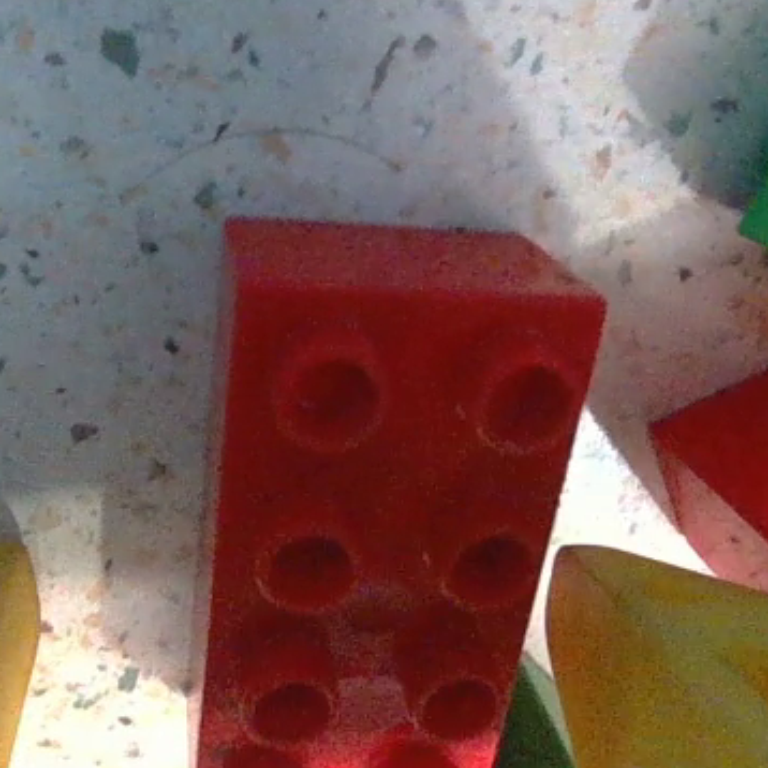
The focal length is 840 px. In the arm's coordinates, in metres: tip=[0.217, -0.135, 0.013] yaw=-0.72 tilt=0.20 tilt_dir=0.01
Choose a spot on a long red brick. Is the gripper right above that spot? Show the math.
Long red brick: pixel (395, 415)
Spot straight below the gripper: (287, 590)
Offset right in the image ≈ 0.007 m
Offset up in the image ≈ 0.028 m
Image right, in the arm's axes = (cos(yaw), sin(yaw)) = (cos(-0.72), sin(-0.72)) = (0.752, -0.659)
Image up, in the arm's axes = (-sin(yaw), cos(yaw)) = (0.659, 0.752)
Move = offset right × image right + offset up × image up = 0.007 × (0.752, -0.659) + 0.028 × (0.659, 0.752) = (0.024, 0.016) m
Target = tip + move = (0.217, -0.135) + (0.024, 0.016) = (0.241, -0.119) m
Distance to move = √(0.024² + 0.016²) = 0.029 m
Lined up (within 0.02 m)? 0.029 ≥ 0.02, so no
